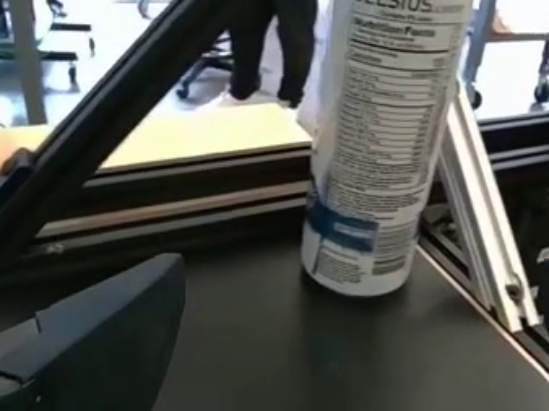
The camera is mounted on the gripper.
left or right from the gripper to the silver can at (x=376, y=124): right
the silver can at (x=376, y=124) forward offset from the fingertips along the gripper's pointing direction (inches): 4.7
